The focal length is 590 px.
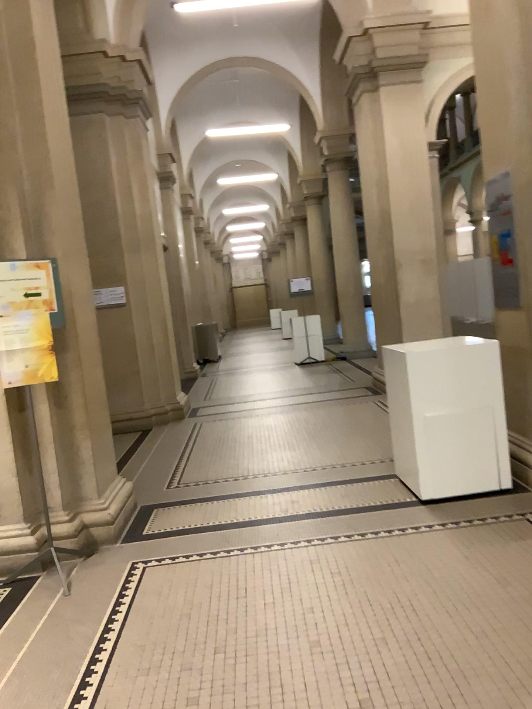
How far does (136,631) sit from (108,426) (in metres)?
1.75

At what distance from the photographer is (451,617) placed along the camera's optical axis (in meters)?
2.51

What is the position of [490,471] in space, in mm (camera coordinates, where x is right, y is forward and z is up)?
(1455, 3869, -772)

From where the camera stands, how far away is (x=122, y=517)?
3920 mm

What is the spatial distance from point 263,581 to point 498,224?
276 cm

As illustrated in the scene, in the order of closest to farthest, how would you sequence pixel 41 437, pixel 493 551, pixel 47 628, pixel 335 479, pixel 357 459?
pixel 47 628 → pixel 493 551 → pixel 41 437 → pixel 335 479 → pixel 357 459

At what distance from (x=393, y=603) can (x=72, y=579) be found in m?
1.76

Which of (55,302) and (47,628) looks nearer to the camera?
(47,628)

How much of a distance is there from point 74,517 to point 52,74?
2.77 meters

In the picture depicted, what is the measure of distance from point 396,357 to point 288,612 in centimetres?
181

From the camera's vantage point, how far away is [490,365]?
3.81 metres

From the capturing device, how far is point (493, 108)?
154 inches

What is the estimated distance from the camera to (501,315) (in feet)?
14.0

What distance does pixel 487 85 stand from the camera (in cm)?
396

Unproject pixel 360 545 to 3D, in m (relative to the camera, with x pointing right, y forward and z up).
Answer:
(0.52, 3.32, -1.08)

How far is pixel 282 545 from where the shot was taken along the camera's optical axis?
343 cm

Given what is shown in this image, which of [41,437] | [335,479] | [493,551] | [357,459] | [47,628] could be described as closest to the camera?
[47,628]

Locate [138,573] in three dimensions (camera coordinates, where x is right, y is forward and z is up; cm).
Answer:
(-71, 327, -122)

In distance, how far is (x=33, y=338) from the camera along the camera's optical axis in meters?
3.35

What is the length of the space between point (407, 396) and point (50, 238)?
2478 millimetres

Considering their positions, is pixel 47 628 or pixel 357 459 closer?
pixel 47 628

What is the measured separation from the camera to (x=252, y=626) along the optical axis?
2607mm

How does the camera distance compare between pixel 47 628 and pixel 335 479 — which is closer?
pixel 47 628
